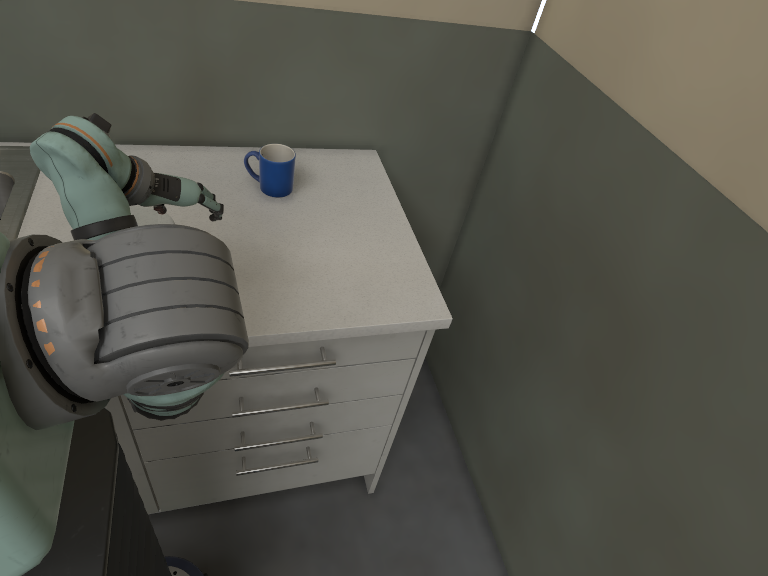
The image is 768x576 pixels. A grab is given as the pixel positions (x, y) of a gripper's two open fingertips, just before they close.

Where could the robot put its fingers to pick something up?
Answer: [[255, 166], [296, 171]]

